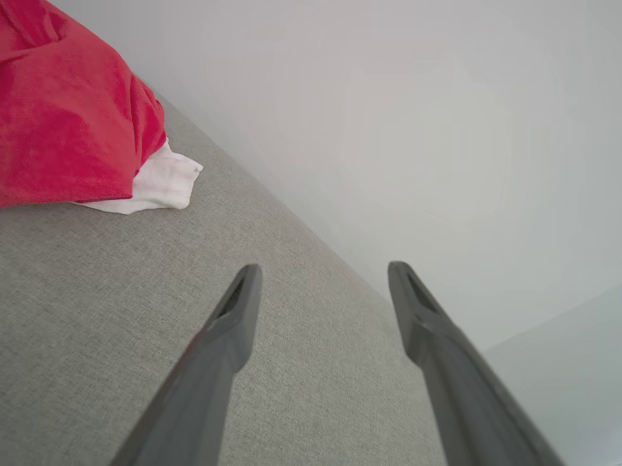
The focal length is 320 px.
(1) how far is it the surface at [486, 233] to the surface at [201, 217]
Solution: Roughly 0.579 metres.
(2) camera to the surface at [193, 73] distance pls
Solution: Roughly 0.501 metres.
(3) please estimate depth for the surface at [201, 217]
Solution: Roughly 0.289 metres.
(4) which is nearer, the surface at [90, 265] or the surface at [366, 56]
Solution: The surface at [90, 265].
(5) Which object, the surface at [486, 233] or the surface at [415, 63], has more distance to the camera?
Solution: The surface at [486, 233].
(6) What is the depth value of the surface at [485, 34]?
Solution: Roughly 0.439 metres.
(7) Estimate, in the real 3D scene, the distance from the surface at [193, 73] to the surface at [415, 63].
Solution: Roughly 0.348 metres.
